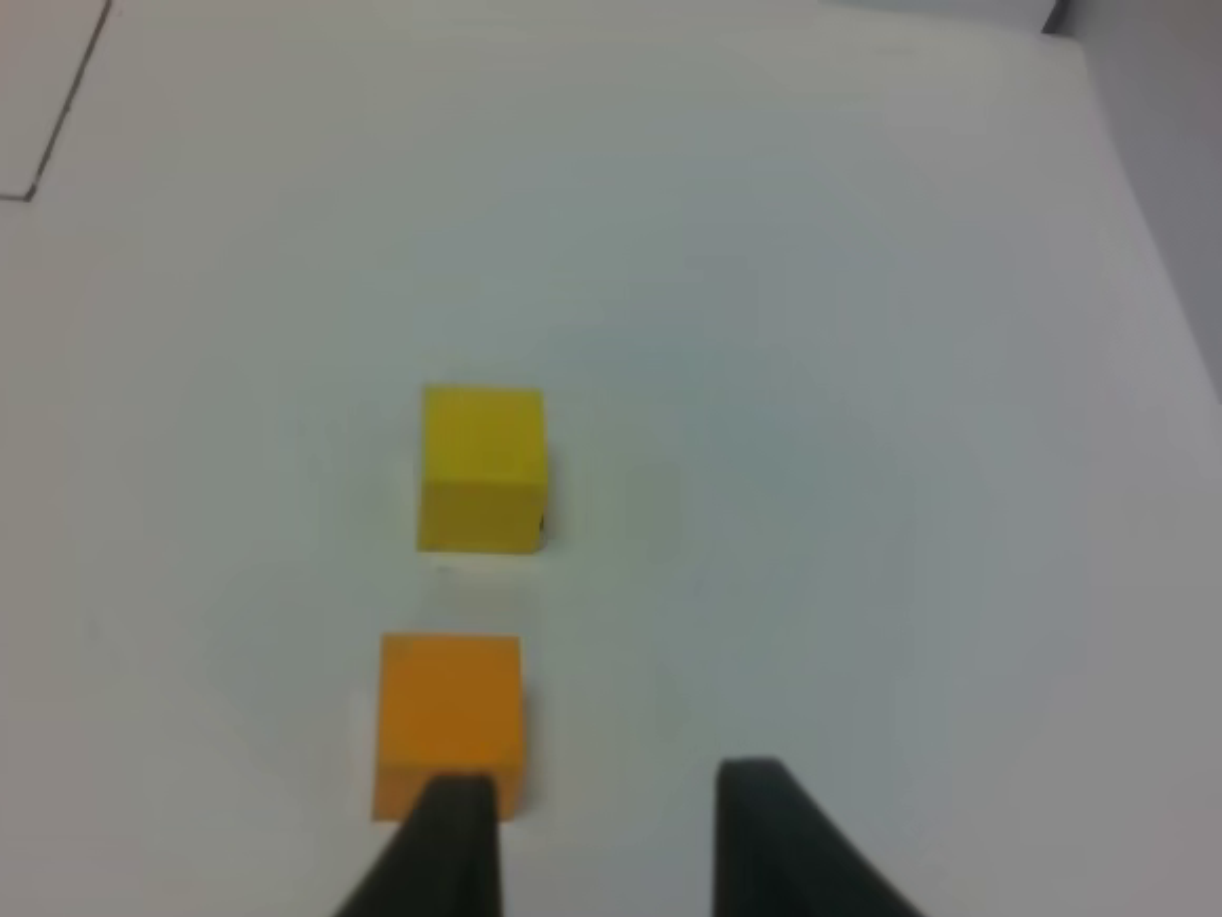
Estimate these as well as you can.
estimated 3D distance, the yellow cube at (485,443) to the orange cube at (451,694): 9.0cm
the yellow cube at (485,443) width (real): 3.9cm
the yellow cube at (485,443) camera distance: 41.0cm
